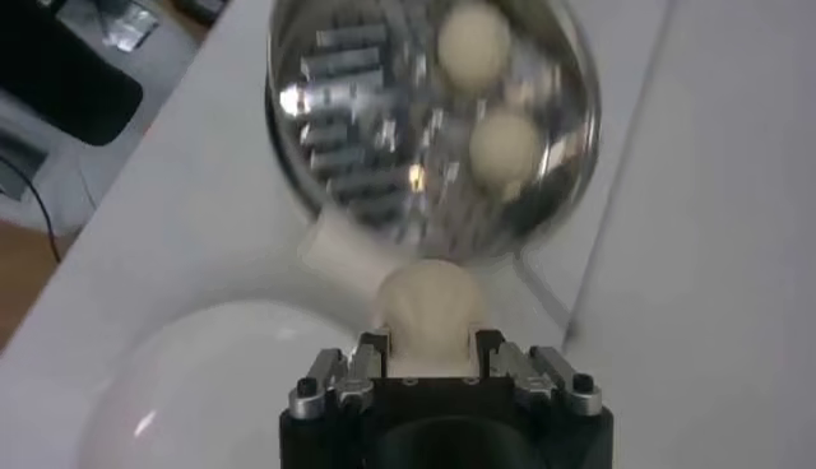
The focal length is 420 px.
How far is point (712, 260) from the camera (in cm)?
66.5
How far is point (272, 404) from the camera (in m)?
0.463
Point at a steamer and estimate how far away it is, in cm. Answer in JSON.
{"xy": [384, 142], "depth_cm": 39.1}
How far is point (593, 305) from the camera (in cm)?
60.7
